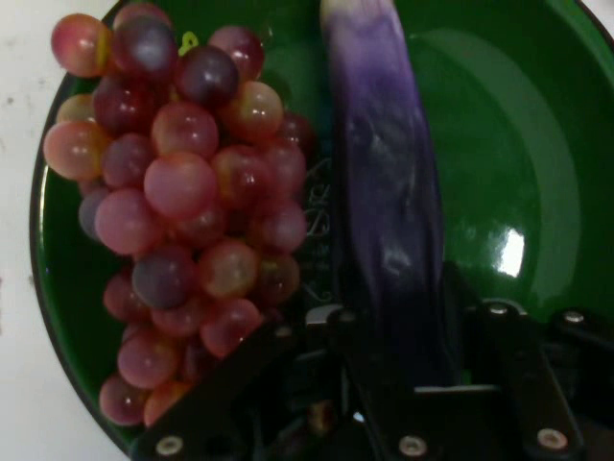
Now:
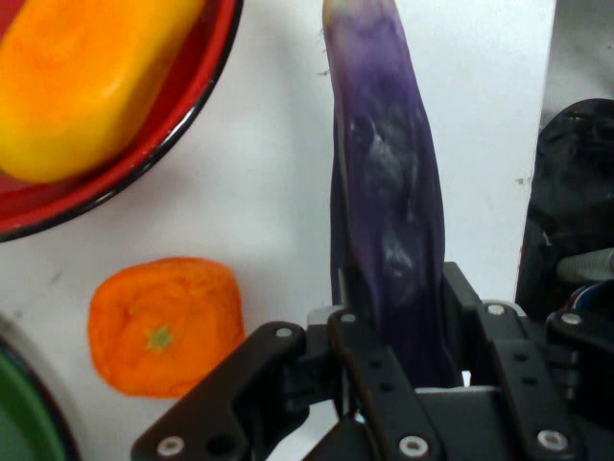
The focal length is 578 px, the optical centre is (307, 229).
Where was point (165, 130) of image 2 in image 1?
out of view
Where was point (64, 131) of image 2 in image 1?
out of view
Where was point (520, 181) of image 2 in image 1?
out of view
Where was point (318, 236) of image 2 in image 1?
out of view
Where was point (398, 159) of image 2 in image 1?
moved
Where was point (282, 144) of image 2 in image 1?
out of view
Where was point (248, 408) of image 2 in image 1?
on the gripper
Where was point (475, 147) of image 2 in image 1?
out of view
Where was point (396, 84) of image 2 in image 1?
moved
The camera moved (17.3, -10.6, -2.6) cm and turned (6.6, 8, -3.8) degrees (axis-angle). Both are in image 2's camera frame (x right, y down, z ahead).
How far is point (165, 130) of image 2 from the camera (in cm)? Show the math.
In image 1: out of view, so can't triangulate
Depth by eye ≈ 23.4 cm
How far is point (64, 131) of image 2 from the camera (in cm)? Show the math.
In image 1: out of view, so can't triangulate
Depth by eye ≈ 22.0 cm
